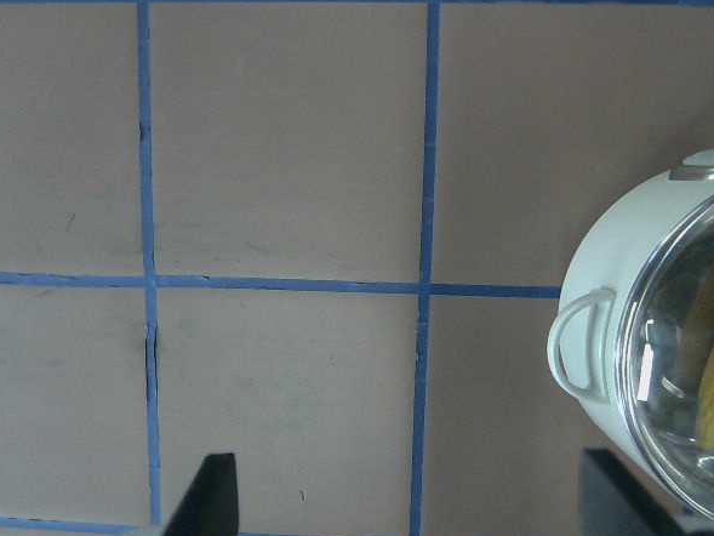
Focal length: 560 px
Prompt: What is the direct line distance between the pot at 599,261 and the point at 33,154?
Response: About 46.7 cm

Prompt: From this vantage point, how far off is the pot at 599,261?
Response: About 38.7 cm

Prompt: How far away from the viewer does the point at 114,264 sit?
Response: About 49.3 cm

Prompt: The point at 678,348 or the point at 223,442, farther from camera?
Response: The point at 223,442

Prompt: Depth to the point at 142,184, please.
Response: About 48.1 cm

